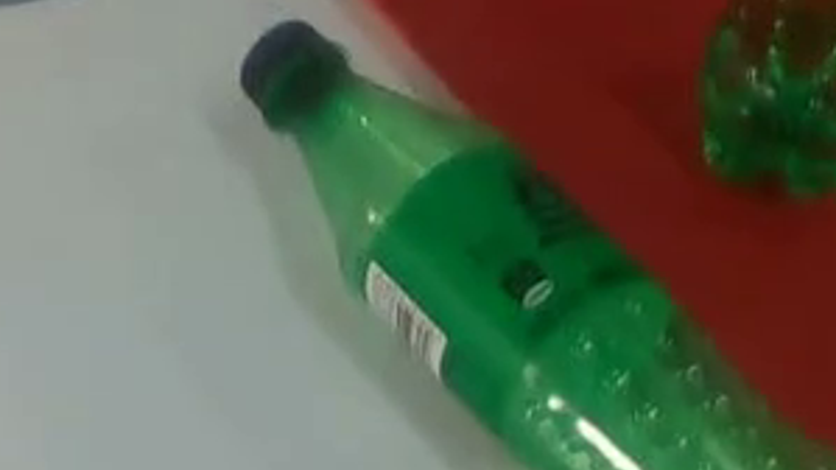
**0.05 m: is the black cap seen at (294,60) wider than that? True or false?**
false

